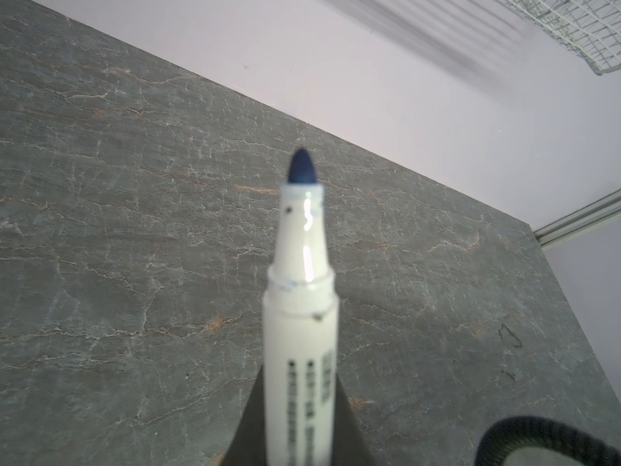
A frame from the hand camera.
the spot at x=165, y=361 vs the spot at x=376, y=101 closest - the spot at x=165, y=361
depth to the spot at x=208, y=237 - 29 centimeters
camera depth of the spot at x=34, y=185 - 23 centimeters
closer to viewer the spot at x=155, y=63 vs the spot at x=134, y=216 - the spot at x=134, y=216
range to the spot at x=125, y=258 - 24 centimeters
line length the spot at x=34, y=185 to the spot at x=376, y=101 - 47 centimeters
